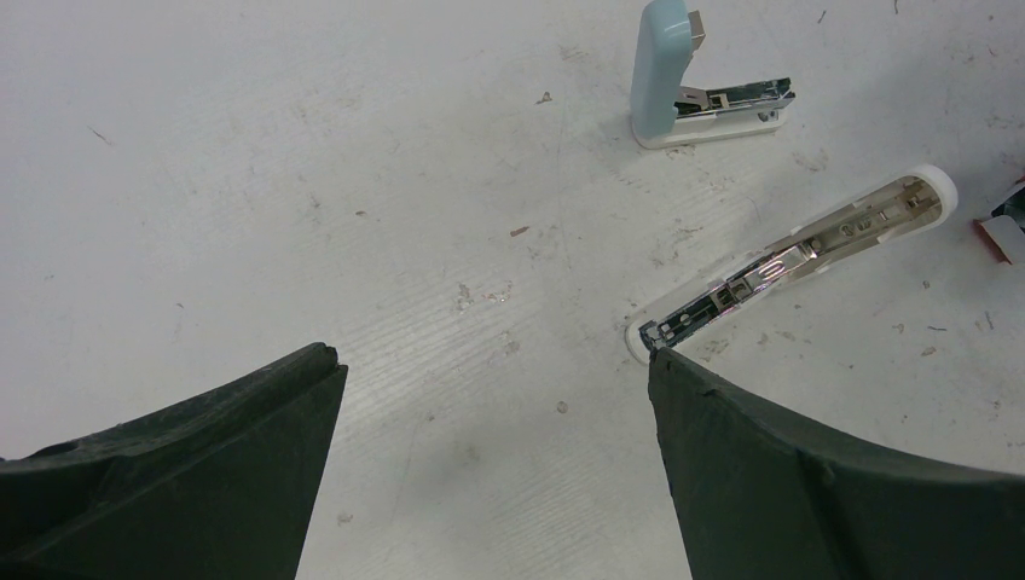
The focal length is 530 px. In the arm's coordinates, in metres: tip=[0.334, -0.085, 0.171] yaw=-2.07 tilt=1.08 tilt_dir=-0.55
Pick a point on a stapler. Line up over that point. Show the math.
Stapler: pixel (691, 117)
Where the gripper would land: (474, 378)
Offset right in the image ≈ 0.129 m
Offset up in the image ≈ 0.158 m
Image right, in the arm's axes = (cos(yaw), sin(yaw)) = (cos(-2.07), sin(-2.07)) = (-0.479, -0.878)
Image up, in the arm's axes = (-sin(yaw), cos(yaw)) = (0.878, -0.479)
Move = offset right × image right + offset up × image up = 0.129 × (-0.479, -0.878) + 0.158 × (0.878, -0.479) = (0.077, -0.189) m
Goal = tip + move = (0.334, -0.085) + (0.077, -0.189) = (0.411, -0.274) m
Distance to move = √(0.077² + (-0.189)²) = 0.204 m
Lined up before moving (within 0.02 m)? 0.204 ≥ 0.02, so no
